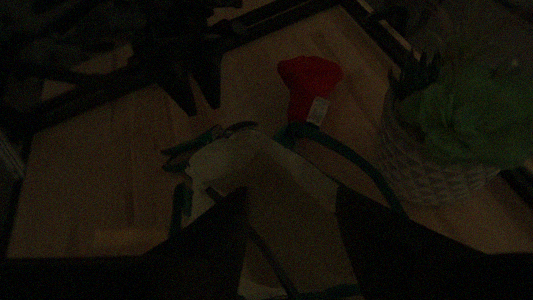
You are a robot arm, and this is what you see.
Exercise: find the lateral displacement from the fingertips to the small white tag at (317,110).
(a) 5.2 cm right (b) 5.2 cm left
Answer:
(a)
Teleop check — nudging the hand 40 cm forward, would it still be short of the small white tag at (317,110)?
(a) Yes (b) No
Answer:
(b)
